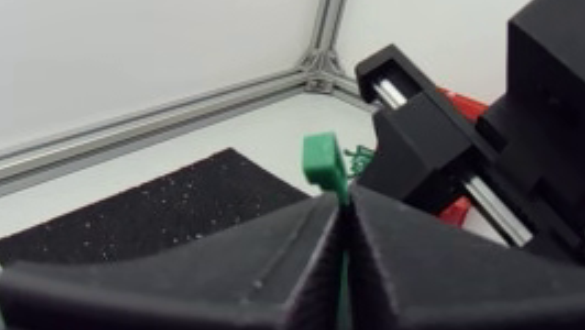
The estimated depth of the point at x=368, y=113 from the camera is 969 mm.
From where the picture was taken, the point at x=476, y=16 is about 819 mm away.
The point at x=75, y=172 sits deeper in the scene than the point at x=509, y=27, by 491 mm.
From the viewpoint of this photo, the point at x=205, y=148 is 737 mm away.
Of the two, the point at x=304, y=20 and the point at x=394, y=53, the one nearest the camera is the point at x=394, y=53.
The point at x=394, y=53 and the point at x=368, y=113 sit about 782 mm from each other.
The segment joining the point at x=304, y=20 and the point at x=75, y=172 has a length of 552 mm.
The point at x=205, y=148 and the point at x=476, y=16 sit about 522 mm from each other.
